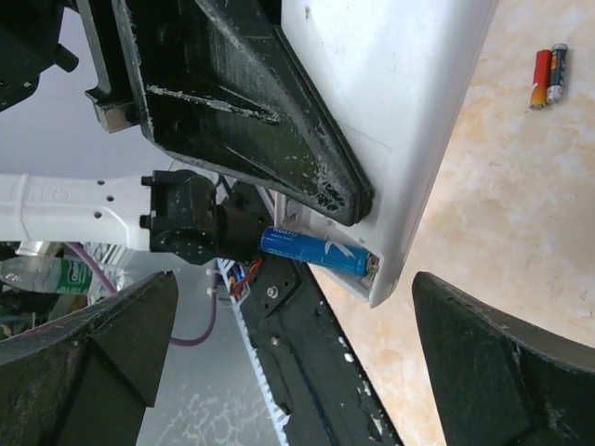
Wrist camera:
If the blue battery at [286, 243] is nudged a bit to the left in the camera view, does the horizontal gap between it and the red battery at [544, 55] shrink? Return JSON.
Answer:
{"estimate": "no"}
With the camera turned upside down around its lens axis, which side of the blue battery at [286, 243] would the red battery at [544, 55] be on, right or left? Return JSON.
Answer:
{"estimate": "left"}
